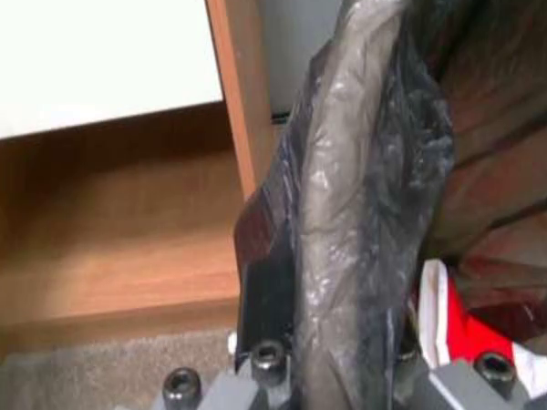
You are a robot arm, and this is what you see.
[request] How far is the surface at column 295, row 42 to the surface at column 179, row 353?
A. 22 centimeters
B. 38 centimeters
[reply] B
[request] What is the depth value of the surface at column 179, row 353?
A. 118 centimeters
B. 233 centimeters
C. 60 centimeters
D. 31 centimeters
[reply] C
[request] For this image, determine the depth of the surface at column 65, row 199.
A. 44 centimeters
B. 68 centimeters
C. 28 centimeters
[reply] B
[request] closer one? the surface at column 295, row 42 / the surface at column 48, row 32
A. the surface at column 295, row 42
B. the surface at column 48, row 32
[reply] B
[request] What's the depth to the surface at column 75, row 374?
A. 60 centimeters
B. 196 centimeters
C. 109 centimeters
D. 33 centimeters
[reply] A
